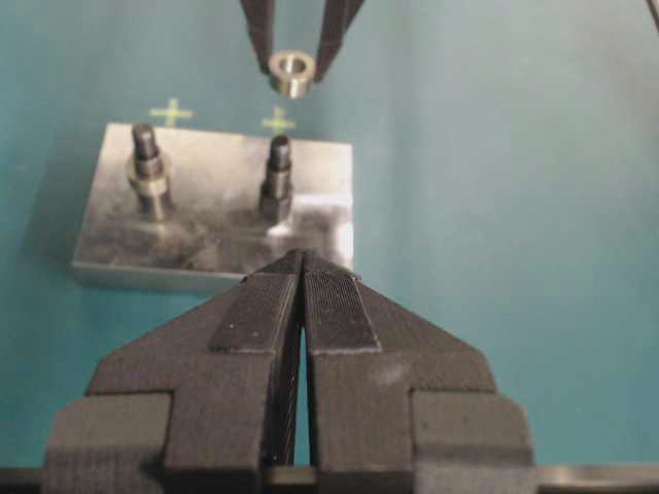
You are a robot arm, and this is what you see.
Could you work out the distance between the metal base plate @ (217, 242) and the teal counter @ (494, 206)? 18.1 centimeters
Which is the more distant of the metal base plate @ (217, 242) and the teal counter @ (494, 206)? the teal counter
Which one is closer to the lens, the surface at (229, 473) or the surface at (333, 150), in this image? the surface at (229, 473)
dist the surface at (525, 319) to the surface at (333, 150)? 15.1 centimeters
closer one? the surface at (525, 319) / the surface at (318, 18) the surface at (525, 319)
